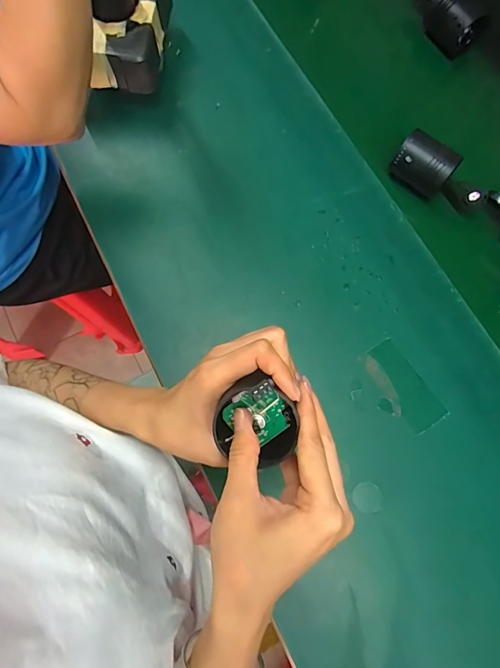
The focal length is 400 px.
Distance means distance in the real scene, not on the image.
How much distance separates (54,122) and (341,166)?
1.081 ft

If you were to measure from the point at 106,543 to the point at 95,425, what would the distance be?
9.3 cm

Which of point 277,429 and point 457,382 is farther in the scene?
point 457,382

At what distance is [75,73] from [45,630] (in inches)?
16.62

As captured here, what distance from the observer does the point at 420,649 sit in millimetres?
364

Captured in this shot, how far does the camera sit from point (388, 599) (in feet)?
1.217

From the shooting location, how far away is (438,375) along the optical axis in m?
0.430

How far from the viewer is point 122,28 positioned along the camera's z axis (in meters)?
0.468

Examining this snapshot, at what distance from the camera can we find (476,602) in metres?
0.368

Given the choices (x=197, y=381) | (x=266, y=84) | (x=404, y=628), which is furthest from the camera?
(x=266, y=84)

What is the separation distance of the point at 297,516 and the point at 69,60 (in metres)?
0.408

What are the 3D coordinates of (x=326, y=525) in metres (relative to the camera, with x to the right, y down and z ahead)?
(0.041, 0.103, 0.212)

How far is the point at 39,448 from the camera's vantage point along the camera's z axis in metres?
0.262

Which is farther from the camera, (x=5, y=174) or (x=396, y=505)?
(x=5, y=174)

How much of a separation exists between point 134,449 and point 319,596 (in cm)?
22.5

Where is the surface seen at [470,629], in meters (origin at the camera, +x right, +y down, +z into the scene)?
(0.205, 0.274, 0.367)

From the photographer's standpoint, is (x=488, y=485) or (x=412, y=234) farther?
(x=412, y=234)

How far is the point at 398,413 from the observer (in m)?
0.421

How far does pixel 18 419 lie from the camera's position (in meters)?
0.271

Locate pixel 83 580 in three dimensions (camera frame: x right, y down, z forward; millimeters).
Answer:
(-98, 145, 233)

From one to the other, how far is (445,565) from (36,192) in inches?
28.78

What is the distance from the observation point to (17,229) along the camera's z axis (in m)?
0.609

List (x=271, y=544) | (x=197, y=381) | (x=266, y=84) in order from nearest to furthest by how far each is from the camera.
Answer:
(x=271, y=544) < (x=197, y=381) < (x=266, y=84)
